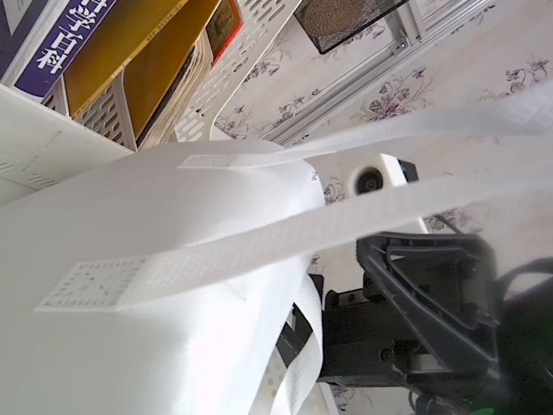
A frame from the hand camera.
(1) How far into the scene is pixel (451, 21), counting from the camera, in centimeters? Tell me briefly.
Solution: Along the camera's viewing axis, pixel (451, 21) is 94.3 centimeters out.
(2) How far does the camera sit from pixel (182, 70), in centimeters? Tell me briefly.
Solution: Seen from the camera, pixel (182, 70) lies at a depth of 35.3 centimeters.
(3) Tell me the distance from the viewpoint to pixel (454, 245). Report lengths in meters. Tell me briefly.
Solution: Pixel (454, 245) appears at a camera distance of 0.220 meters.
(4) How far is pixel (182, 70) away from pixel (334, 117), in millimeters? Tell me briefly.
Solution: The vector from pixel (182, 70) to pixel (334, 117) has a length of 710 millimeters.
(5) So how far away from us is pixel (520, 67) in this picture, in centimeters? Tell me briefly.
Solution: The estimated depth of pixel (520, 67) from the camera is 90.5 centimeters.
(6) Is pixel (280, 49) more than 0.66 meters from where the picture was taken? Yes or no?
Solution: Yes.
